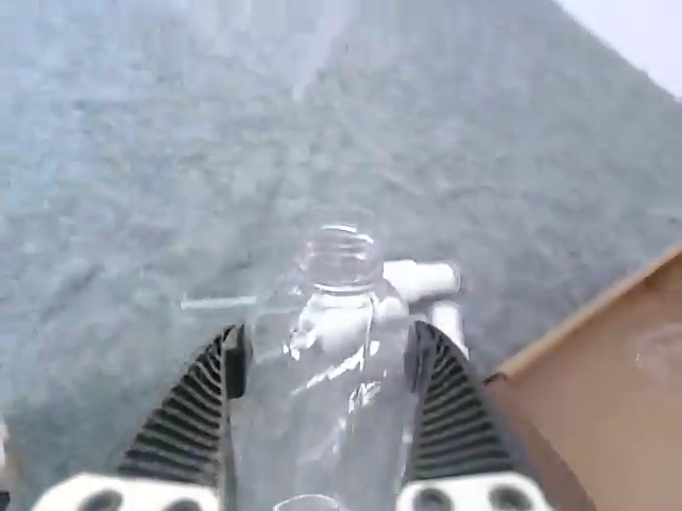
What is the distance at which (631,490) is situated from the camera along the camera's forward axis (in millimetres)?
241

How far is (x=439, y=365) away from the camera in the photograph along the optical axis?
114mm

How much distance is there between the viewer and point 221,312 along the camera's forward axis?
246 millimetres

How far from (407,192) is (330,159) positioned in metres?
0.053

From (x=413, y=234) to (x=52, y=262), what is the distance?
7.68 inches

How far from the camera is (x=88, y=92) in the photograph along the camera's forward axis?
30.1 cm

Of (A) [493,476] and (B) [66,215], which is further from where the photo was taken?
(B) [66,215]

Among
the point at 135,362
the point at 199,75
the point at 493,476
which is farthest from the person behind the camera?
the point at 199,75

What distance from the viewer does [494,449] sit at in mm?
85

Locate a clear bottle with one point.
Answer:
(321, 373)

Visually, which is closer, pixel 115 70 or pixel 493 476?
pixel 493 476

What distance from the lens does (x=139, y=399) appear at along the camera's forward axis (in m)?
0.223

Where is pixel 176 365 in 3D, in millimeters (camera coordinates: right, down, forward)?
(-84, 53, 231)

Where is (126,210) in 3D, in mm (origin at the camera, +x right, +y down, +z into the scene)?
(-123, -25, 265)

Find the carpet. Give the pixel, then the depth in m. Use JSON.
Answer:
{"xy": [129, 160], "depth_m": 0.281}

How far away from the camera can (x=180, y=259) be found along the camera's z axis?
0.256 m

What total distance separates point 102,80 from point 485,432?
1.046 feet

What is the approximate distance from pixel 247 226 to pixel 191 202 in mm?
35

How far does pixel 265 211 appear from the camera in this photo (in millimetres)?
279
